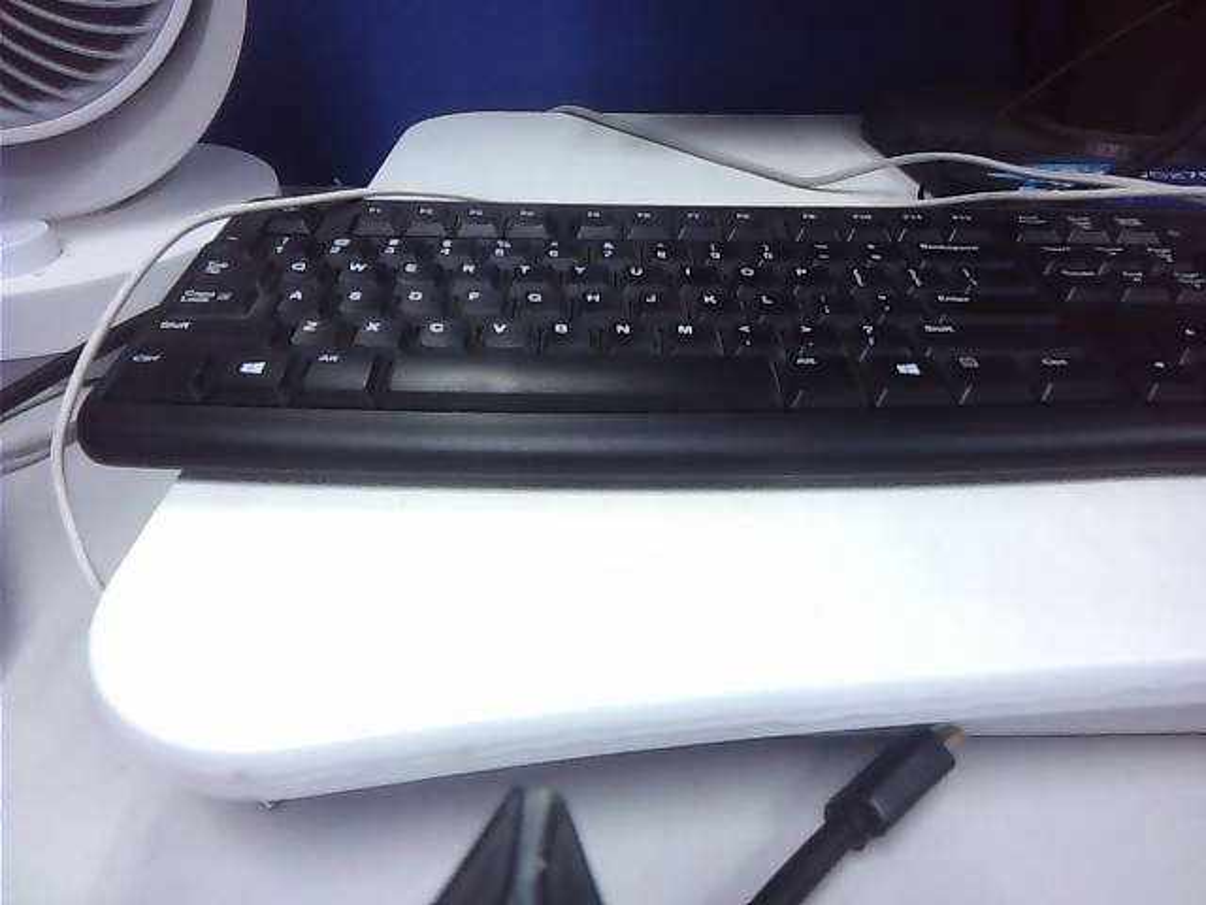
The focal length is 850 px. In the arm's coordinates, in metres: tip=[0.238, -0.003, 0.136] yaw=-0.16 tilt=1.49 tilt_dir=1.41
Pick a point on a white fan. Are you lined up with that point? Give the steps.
White fan: at (95, 114)
Going straight down, the gripper lands: below the picture
Gap right in the picture ≈ -0.220 m
Gap up in the picture ≈ 0.330 m
Picture right, in the arm's axes = (cos(yaw), sin(yaw)) = (cos(-0.16), sin(-0.16)) = (0.987, -0.159)
Picture up, in the arm's axes = (-sin(yaw), cos(yaw)) = (0.159, 0.987)
Move = gap right × picture right + gap up × picture up = -0.220 × (0.987, -0.159) + 0.330 × (0.159, 0.987) = (-0.165, 0.361) m
Goal = tip + move = (0.238, -0.003) + (-0.165, 0.361) = (0.073, 0.358) m
Length of the move = √((-0.165)² + 0.361²) = 0.397 m
Lined up (within 0.02 m)? 0.397 ≥ 0.02, so no
